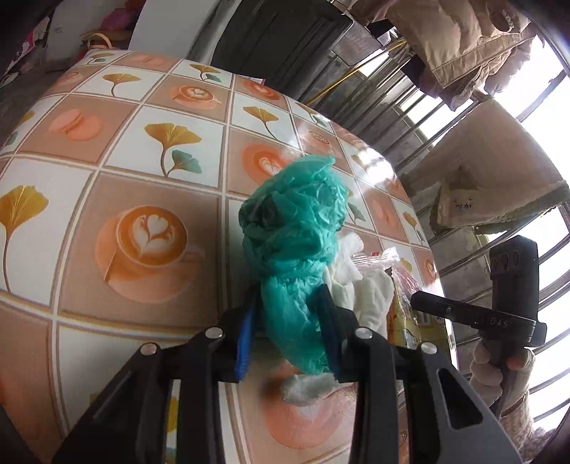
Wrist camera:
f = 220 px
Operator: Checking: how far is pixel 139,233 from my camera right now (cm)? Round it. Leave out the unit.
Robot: 10
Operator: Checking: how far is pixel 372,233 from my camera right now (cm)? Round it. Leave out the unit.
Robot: 25
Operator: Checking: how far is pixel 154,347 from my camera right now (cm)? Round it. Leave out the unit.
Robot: 6
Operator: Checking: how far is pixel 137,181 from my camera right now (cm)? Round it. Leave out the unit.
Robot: 12
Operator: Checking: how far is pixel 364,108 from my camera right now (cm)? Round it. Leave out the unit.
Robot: 129
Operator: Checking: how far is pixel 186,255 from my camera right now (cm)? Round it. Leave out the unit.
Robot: 12
